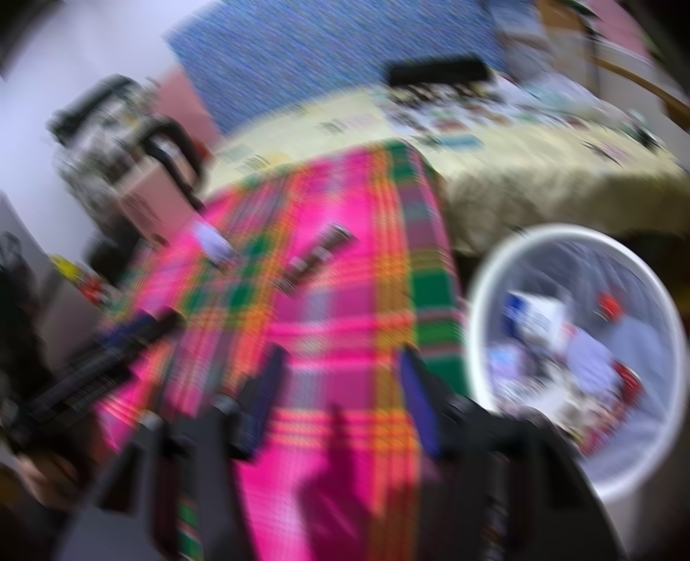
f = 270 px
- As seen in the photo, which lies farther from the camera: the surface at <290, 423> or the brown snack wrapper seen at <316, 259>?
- The farther one is the brown snack wrapper seen at <316, 259>.
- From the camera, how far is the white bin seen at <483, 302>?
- Depth: 17.3 centimeters.
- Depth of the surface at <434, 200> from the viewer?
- 28.1 centimeters or so.
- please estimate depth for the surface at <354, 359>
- Close to 18.8 centimeters.
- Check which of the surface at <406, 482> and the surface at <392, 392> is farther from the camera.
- That's the surface at <392, 392>.
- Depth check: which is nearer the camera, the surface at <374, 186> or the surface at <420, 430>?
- the surface at <420, 430>
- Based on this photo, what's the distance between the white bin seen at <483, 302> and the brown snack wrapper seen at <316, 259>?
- I get 15.6 centimeters.
